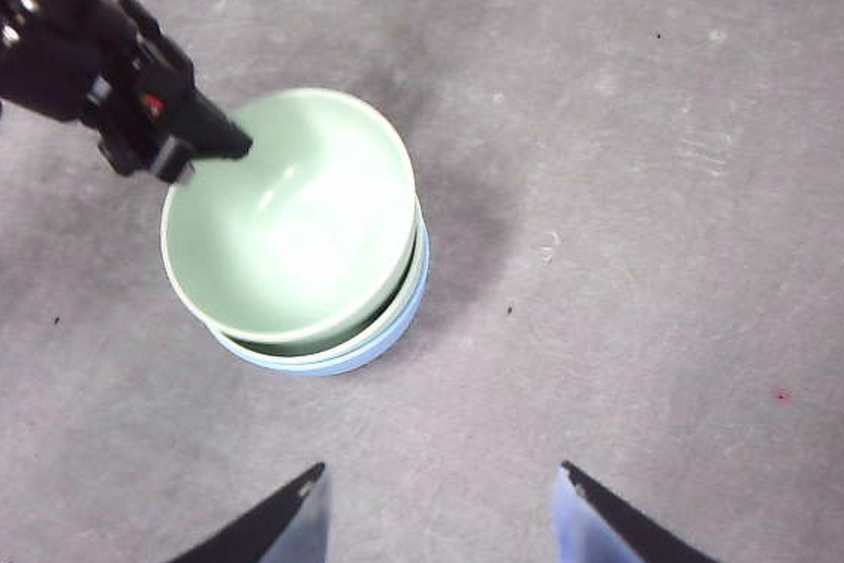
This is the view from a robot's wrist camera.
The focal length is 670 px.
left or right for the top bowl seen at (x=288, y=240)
left
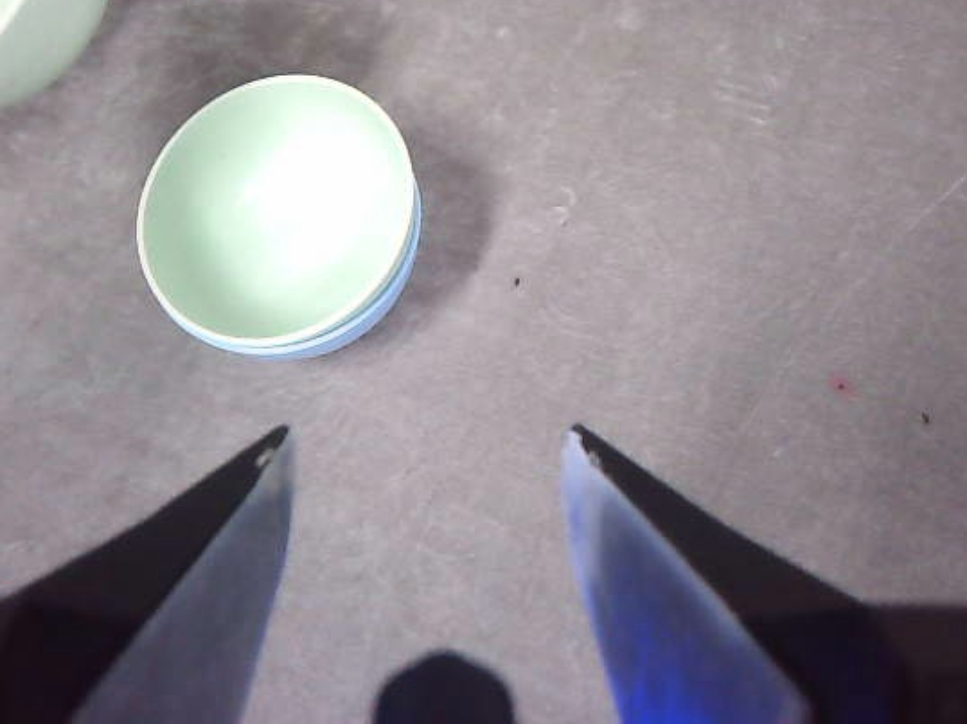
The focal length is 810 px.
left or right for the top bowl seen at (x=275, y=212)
left
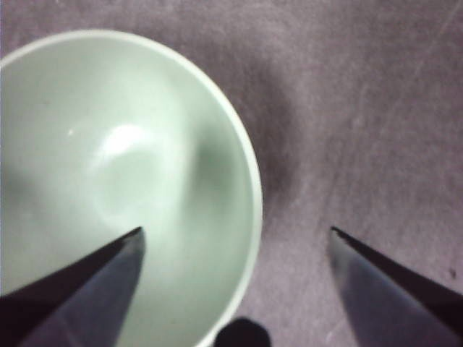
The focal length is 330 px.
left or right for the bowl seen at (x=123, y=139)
left
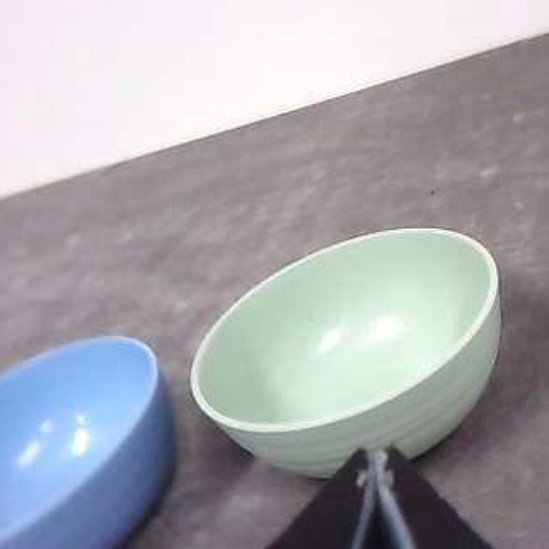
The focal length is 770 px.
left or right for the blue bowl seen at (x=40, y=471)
left
